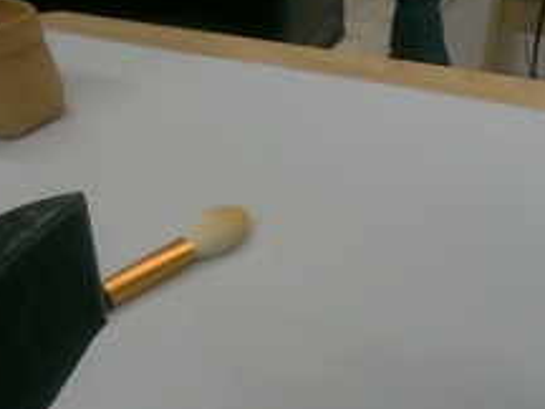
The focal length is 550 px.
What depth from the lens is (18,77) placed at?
1.291ft

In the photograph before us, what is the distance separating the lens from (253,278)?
27.5 centimetres

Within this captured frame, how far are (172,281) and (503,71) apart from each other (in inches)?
63.74

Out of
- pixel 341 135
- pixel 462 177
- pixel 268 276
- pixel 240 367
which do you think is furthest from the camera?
pixel 341 135

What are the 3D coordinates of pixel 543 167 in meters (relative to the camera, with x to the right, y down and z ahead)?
(0.169, -0.023, 0.327)

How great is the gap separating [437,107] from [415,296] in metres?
0.196

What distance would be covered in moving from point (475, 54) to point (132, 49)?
1961 millimetres

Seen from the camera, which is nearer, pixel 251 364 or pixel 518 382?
pixel 518 382

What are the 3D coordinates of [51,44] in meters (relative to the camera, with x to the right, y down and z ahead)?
(-0.214, -0.157, 0.569)

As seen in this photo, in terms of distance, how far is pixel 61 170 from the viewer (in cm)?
37.4

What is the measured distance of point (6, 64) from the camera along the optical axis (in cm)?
38.7

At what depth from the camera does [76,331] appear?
81 mm

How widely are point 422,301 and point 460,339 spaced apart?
0.088ft

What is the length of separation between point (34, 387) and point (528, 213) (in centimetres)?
28.2

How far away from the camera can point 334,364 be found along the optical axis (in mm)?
228

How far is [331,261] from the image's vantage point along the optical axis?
0.279 meters

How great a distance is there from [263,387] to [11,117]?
28.6cm

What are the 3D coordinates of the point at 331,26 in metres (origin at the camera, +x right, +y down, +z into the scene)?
(0.232, -0.682, 2.117)

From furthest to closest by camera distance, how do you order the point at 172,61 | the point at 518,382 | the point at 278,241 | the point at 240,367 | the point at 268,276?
1. the point at 172,61
2. the point at 278,241
3. the point at 268,276
4. the point at 240,367
5. the point at 518,382

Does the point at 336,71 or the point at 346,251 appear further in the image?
the point at 336,71

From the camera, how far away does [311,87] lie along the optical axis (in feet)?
1.465

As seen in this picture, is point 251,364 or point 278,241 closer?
point 251,364

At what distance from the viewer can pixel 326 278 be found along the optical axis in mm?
270
